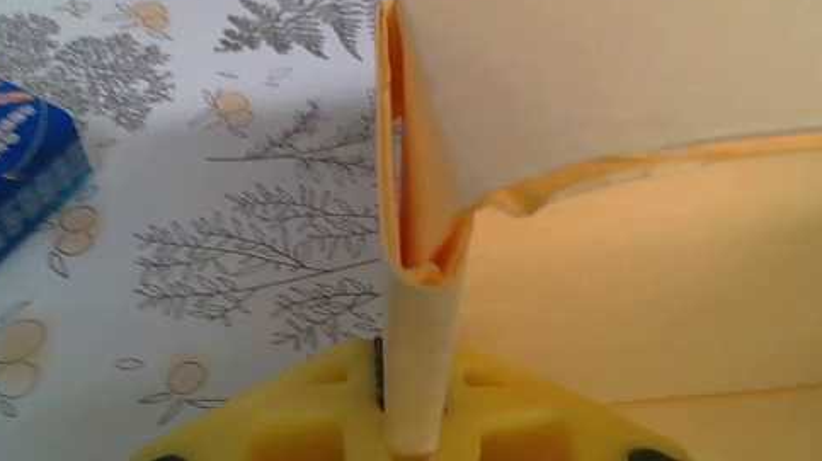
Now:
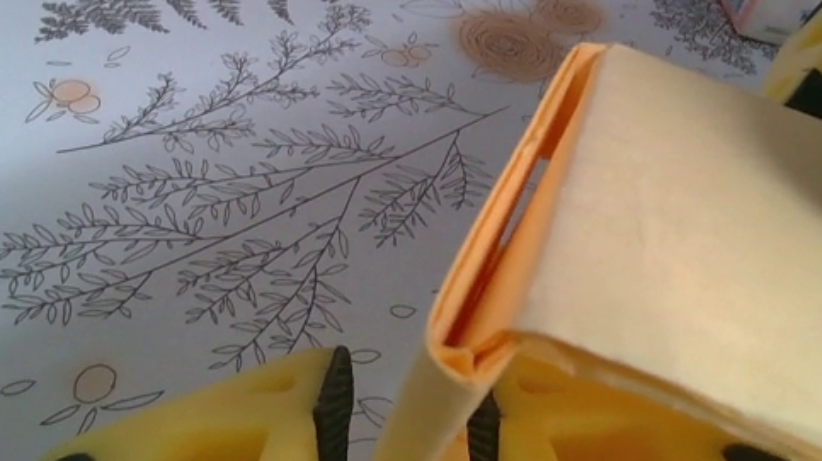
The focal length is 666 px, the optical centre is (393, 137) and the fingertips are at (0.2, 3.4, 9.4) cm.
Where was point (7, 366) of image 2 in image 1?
[125, 343]
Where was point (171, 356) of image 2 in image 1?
[252, 370]
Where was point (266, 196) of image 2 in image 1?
[372, 239]
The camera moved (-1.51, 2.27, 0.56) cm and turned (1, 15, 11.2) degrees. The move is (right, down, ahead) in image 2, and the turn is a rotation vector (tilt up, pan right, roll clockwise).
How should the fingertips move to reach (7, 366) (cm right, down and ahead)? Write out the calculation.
Same point in image 1: (125, 343)
Lens distortion: small
Corrected for the turn = (125, 343) rotated by (-1, -15, -11.2) degrees = (-51, 462)
Disparity in y = 462 − 366 = 96 px
Pixels from centre = 462 − 137 = 325 px
Depth = (focal length × move down − pixels from centre × move ahead) ÷ disparity = (666 × 2.27 − 325 × 0.56) ÷ 96 = (1511.82 − 182) ÷ 96 = 1329.82 ÷ 96 = 13.9 cm
Right of the camera ≈ -8.2 cm
Down from the camera ≈ 4.9 cm
Offset = (right, down, depth) − fingertips = (-8.2, 4.9, 13.9) − (0.2, 3.4, 9.4) = (-8.4, 1.5, 4.5) cm
Between the fingers? no
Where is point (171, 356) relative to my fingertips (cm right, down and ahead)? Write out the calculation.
Same point in image 1: (252, 370)
Lens distortion: small
Corrected for the turn = (252, 370) rotated by (-1, -15, -11.2) degrees = (110, 447)
Disparity in y = 447 − 356 = 91 px
Pixels from centre = 447 − 137 = 310 px
Depth = (focal length × move down − pixels from centre × move ahead) ÷ disparity = (666 × 2.27 − 310 × 0.56) ÷ 91 = (1511.82 − 173.6) ÷ 91 = 1338.22 ÷ 91 = 14.7 cm
Right of the camera = (x − centre x) × depth ÷ focal length = (171 − 393) × 14.7 ÷ 666 = -4.9 cm
Down from the camera = (y − centre y) × depth ÷ focal length = (356 − 137) × 14.7 ÷ 666 = 4.8 cm
Offset = (right, down, depth) − fingertips = (-4.9, 4.8, 14.7) − (0.2, 3.4, 9.4) = (-5.1, 1.4, 5.3) cm
Between the fingers? no
